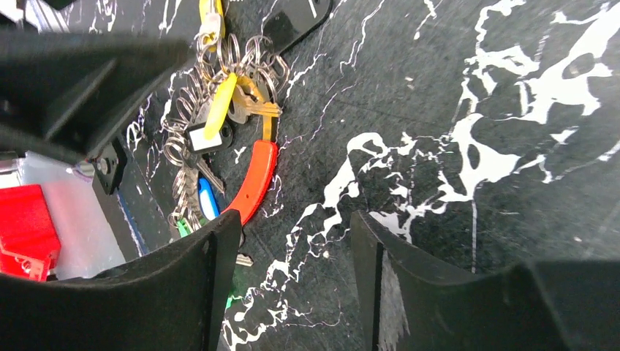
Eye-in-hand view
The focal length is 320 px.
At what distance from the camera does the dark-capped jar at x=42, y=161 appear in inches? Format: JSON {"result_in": null}
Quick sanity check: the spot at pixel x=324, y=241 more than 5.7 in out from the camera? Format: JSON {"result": true}
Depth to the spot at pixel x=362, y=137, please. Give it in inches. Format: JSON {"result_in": 6.2}
